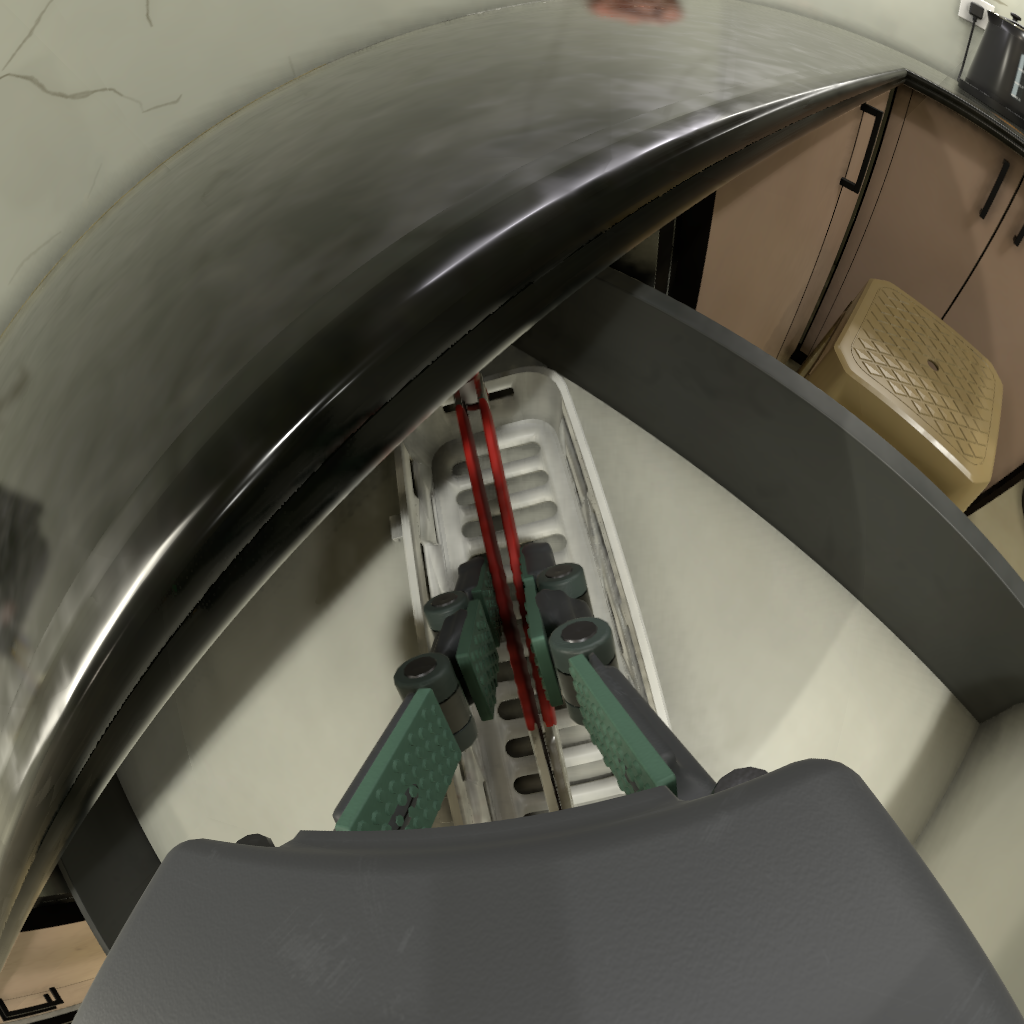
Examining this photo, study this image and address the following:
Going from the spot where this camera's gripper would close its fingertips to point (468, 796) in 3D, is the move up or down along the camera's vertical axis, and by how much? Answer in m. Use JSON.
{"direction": "down", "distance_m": 0.100}

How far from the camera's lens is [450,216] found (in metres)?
0.096

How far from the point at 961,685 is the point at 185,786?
0.532 m

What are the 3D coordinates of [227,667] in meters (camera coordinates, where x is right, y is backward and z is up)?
(-0.198, -0.259, -0.108)

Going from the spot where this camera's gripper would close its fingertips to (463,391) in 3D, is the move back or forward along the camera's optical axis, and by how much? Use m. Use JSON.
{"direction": "forward", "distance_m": 0.049}

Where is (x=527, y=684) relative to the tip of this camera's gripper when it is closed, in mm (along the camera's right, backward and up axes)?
(6, 9, -31)

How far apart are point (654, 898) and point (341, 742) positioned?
25.4 centimetres

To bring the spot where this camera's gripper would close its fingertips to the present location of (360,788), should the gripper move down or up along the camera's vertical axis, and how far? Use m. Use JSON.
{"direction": "down", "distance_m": 0.020}

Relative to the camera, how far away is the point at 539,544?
17.7 centimetres

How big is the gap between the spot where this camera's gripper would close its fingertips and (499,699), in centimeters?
8.7

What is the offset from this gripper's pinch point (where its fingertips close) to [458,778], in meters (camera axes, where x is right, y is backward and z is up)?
(-0.024, -0.011, -0.088)

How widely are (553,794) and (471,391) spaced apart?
18.2 centimetres

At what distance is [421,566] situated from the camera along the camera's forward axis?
222 millimetres

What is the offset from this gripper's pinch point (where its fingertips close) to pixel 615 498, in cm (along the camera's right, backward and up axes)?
(6.1, -9.4, 4.0)

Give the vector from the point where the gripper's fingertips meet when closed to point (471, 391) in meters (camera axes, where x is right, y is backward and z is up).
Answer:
(-0.020, -0.050, 0.092)

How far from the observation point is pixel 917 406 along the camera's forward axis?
1.298 feet

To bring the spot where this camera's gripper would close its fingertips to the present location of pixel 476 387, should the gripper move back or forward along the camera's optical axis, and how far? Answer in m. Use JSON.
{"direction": "forward", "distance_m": 0.041}

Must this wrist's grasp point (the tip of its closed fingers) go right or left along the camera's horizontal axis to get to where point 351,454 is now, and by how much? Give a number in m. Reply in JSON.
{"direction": "left", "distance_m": 0.034}

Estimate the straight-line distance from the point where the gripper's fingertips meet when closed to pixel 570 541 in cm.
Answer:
9.0

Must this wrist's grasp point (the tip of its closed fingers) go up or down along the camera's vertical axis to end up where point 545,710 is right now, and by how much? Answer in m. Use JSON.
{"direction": "down", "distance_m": 0.039}
